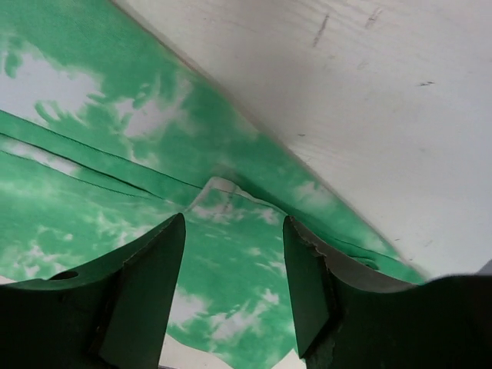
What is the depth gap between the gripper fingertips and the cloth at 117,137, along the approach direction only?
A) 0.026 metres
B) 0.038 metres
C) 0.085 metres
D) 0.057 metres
D) 0.057 metres
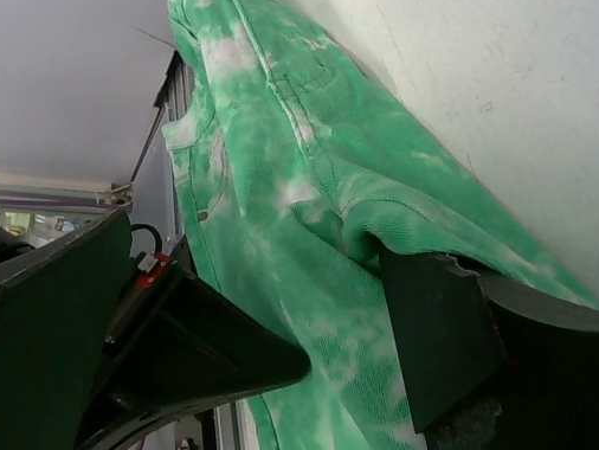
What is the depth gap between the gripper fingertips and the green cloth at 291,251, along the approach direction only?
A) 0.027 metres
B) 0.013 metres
B) 0.013 metres
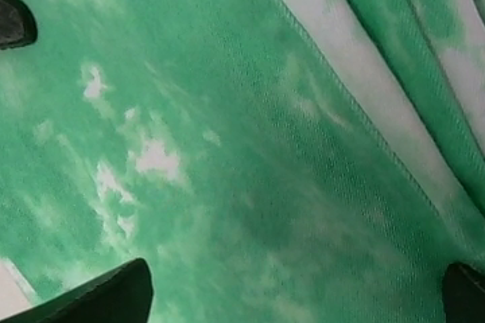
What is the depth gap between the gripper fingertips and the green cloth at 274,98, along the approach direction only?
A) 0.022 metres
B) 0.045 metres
B) 0.045 metres
